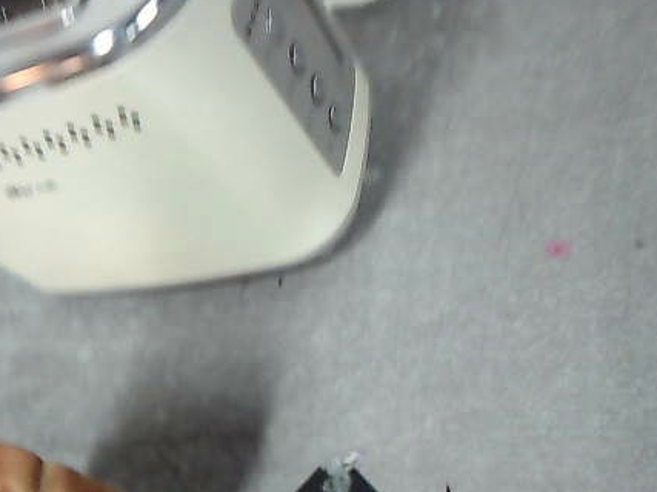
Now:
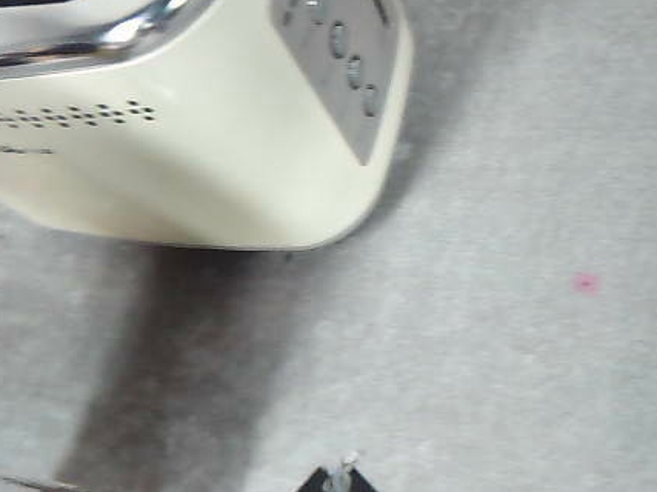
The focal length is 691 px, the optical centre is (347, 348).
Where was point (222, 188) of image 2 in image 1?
[210, 198]
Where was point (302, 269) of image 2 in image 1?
[294, 289]
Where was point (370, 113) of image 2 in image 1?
[335, 128]
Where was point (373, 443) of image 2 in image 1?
[378, 430]
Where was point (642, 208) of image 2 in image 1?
[594, 179]
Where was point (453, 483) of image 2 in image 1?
[460, 451]
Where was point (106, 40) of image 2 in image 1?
[97, 48]
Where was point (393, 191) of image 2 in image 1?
[369, 208]
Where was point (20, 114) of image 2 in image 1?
[23, 141]
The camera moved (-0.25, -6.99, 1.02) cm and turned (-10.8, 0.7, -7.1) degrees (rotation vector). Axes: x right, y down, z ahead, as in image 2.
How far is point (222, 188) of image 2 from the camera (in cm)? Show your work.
Same point in image 1: (210, 198)
Lens distortion: small
With the camera's turn undone = (210, 198) rotated by (10.8, -0.7, 7.1) degrees = (221, 36)
Disparity in y = 36 - 188 = -152 px
Pixels from centre = 36 - 348 = -312 px
Depth = (focal length * move down - pixels from centre * move ahead) / disparity = (691 * (-6.99) - (-312) * 1.02) / (-152) = (-4830.09 - (-318.24)) / (-152) = -4511.85 / (-152) = 29.7 cm
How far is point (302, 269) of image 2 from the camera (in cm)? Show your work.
Same point in image 1: (294, 289)
Lens distortion: small
With the camera's turn undone = (294, 289) rotated by (10.8, -0.7, 7.1) degrees = (300, 147)
Disparity in y = 147 - 269 = -122 px
Pixels from centre = 147 - 348 = -201 px
Depth = (focal length * move down - pixels from centre * move ahead) / disparity = (691 * (-6.99) - (-201) * 1.02) / (-122) = (-4830.09 - (-205.02)) / (-122) = -4625.07 / (-122) = 37.9 cm
